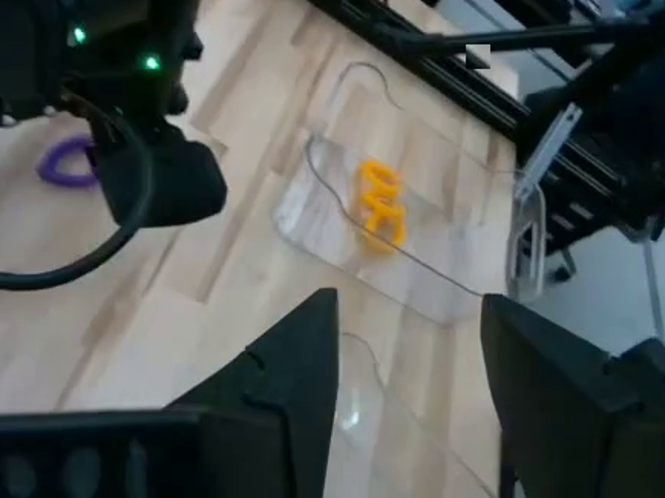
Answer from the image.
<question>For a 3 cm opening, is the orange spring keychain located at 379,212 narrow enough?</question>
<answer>No.</answer>
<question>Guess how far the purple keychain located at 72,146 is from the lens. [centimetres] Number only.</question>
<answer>39.5</answer>
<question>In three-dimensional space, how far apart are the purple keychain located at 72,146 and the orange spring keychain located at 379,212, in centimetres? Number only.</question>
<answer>28.9</answer>
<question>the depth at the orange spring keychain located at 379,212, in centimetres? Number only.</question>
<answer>53.5</answer>
